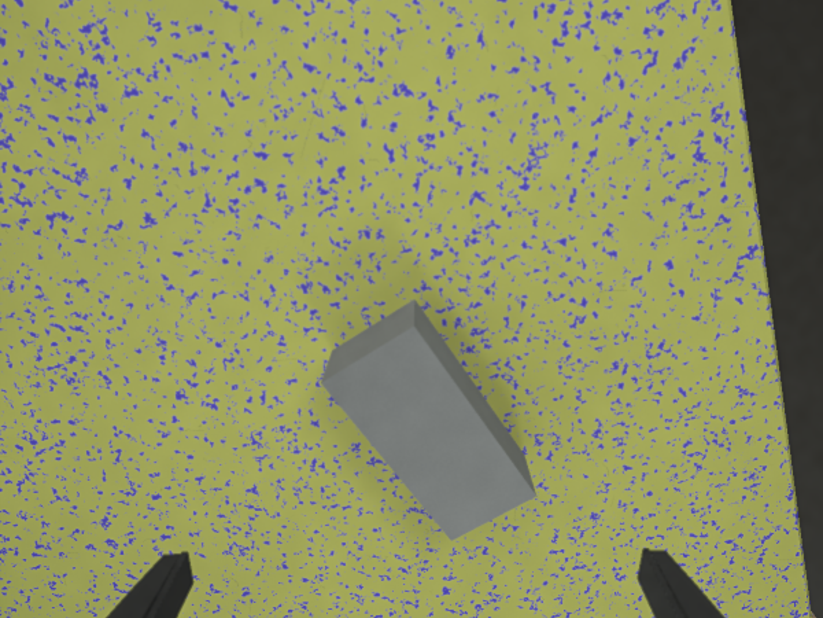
The lateral and vertical move bringing the gripper in line with the block is 0.1 inches to the right and 0.2 inches up.
Measured from the fingertips, the spot at pixel (723, 91) is 6.2 inches away.
For the fingertips to be even with the block, the arm must advance 2.1 inches.
To touch the spot at pixel (25, 375), the robot must shift its gripper 5.4 inches to the left, 0.5 inches up and 3.0 inches forward.
The approach-axis offset between the TCP and the spot at pixel (181, 532) is 3.0 inches.
